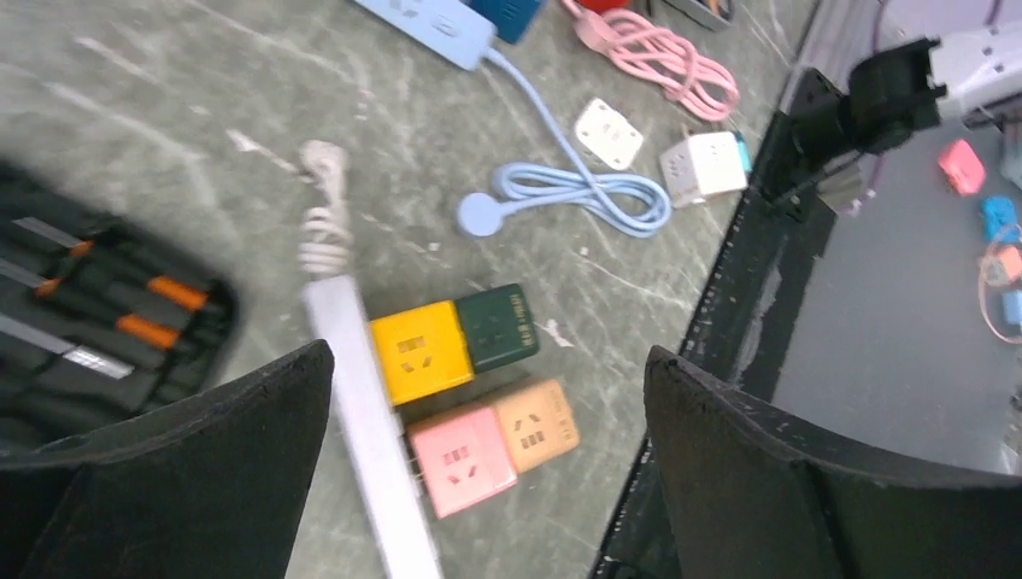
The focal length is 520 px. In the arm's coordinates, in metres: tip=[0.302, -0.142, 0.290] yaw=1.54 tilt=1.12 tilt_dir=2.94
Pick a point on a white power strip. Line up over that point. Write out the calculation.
White power strip: pixel (359, 401)
Where the gripper would land: (393, 379)
Error right in the image ≈ -0.022 m
Error up in the image ≈ -0.015 m
Image right, in the arm's axes = (cos(yaw), sin(yaw)) = (cos(1.54), sin(1.54)) = (0.031, 1.000)
Image up, in the arm's axes = (-sin(yaw), cos(yaw)) = (-1.000, 0.031)
Move = error right × image right + error up × image up = -0.022 × (0.031, 1.000) + (-0.015) × (-1.000, 0.031) = (0.014, -0.022) m
Goal = tip + move = (0.302, -0.142) + (0.014, -0.022) = (0.316, -0.164) m
Length of the move = √(0.014² + (-0.022)²) = 0.026 m
Already lined up (within 0.02 m)? 0.026 ≥ 0.02, so no
